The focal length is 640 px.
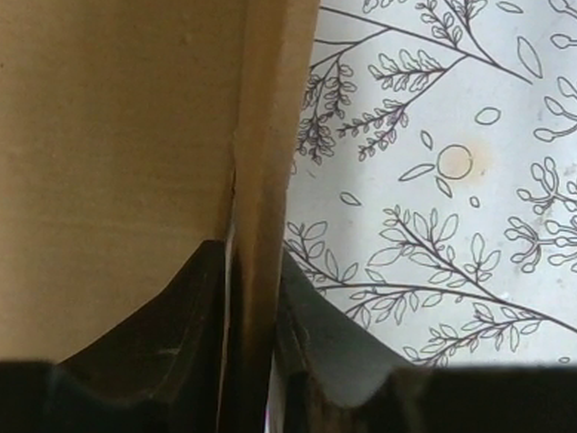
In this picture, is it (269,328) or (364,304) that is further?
(364,304)

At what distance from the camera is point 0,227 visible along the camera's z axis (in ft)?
0.485

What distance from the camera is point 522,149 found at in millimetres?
165

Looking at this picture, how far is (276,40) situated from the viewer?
0.409ft

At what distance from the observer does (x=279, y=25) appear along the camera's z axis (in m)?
0.124

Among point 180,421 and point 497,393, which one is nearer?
point 497,393

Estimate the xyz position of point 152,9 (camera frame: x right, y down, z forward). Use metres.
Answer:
(-0.031, -0.047, 0.141)

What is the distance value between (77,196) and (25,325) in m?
0.035

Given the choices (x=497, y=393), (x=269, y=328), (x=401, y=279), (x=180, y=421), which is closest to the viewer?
(x=497, y=393)

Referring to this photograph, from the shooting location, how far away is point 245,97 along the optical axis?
143 mm

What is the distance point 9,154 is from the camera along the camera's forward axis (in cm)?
14.4

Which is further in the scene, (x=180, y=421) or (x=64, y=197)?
(x=64, y=197)

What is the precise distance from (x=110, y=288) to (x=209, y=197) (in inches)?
1.31

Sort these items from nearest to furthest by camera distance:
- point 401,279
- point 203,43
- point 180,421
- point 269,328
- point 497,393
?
point 497,393
point 180,421
point 269,328
point 203,43
point 401,279

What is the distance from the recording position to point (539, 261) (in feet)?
0.568

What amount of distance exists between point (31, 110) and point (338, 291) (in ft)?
0.285

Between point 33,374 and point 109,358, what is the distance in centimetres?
4.9

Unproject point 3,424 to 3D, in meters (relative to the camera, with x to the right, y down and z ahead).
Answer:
(-0.014, 0.010, 0.032)

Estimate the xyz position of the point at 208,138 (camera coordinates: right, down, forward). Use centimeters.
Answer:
(-1.9, -1.8, 14.9)

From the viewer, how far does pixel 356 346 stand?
88 mm

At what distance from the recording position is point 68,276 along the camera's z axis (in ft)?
0.502

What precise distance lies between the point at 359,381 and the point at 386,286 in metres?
0.096

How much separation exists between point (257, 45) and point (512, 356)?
0.108 meters
